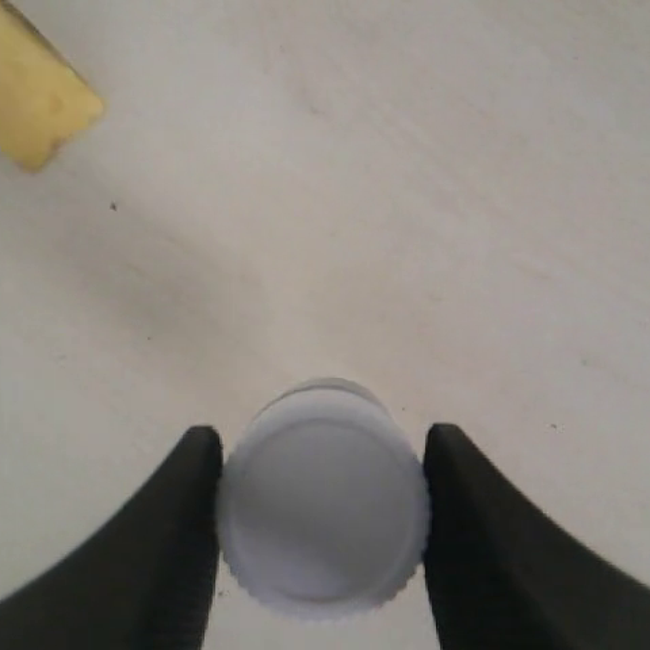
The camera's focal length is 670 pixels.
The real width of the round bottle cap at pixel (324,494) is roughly 33 mm.
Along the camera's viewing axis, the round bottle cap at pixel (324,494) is 103 mm out.
